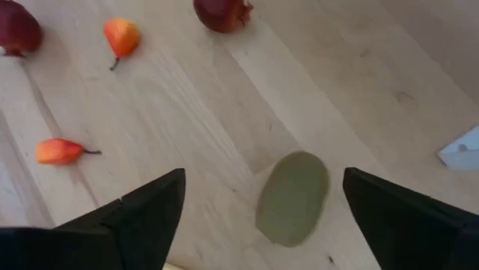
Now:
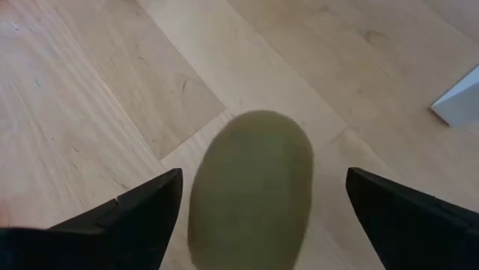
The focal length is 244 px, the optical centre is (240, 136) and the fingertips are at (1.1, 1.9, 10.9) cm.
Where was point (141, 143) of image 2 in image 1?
[242, 163]
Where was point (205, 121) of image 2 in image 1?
[284, 151]
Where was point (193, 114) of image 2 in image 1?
[276, 146]
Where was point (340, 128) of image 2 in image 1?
[372, 162]
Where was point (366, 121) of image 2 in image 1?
[390, 159]
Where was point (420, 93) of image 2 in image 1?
[431, 142]
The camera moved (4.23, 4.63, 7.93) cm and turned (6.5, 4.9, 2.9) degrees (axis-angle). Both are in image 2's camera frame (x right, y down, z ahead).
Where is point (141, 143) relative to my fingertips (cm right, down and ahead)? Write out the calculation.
Same point in image 1: (242, 163)
Lens distortion: small
Without the rotation = (242, 163) rotated by (-6.5, -4.9, -2.9) degrees = (223, 192)
Disparity in x = 223 - 141 = 82 px
Pixels from centre = 223 - 240 = -17 px
Depth = (focal length · move right - pixels from centre · move ahead) / disparity = (244 · 4.23 - (-17) · 7.93) / 82 = (1032.12 - (-134.81)) / 82 = 1166.93 / 82 = 14.2 cm
Right of the camera = (x - centre x) · depth / focal length = (141 - 240) · 14.2 / 244 = -5.8 cm
Down from the camera = (y - centre y) · depth / focal length = (143 - 136) · 14.2 / 244 = 0.4 cm
Offset = (right, down, depth) - fingertips = (-5.8, 0.4, 14.2) - (1.1, 1.9, 10.9) = (-6.9, -1.5, 3.3) cm
Between the fingers? no
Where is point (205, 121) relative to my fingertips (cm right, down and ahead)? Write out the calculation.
Same point in image 1: (284, 151)
Lens distortion: small
Without the rotation = (284, 151) rotated by (-6.5, -4.9, -2.9) degrees = (265, 177)
Disparity in x = 265 - 205 = 60 px
Pixels from centre = 265 - 240 = 25 px
Depth = (focal length · move right - pixels from centre · move ahead) / disparity = (244 · 4.23 - 25 · 7.93) / 60 = (1032.12 - 198.25) / 60 = 833.87 / 60 = 13.9 cm
Right of the camera = (x - centre x) · depth / focal length = (205 - 240) · 13.9 / 244 = -2.0 cm
Down from the camera = (y - centre y) · depth / focal length = (121 - 136) · 13.9 / 244 = -0.9 cm
Offset = (right, down, depth) - fingertips = (-2.0, -0.9, 13.9) - (1.1, 1.9, 10.9) = (-3.1, -2.8, 3.0) cm
Between the fingers? no
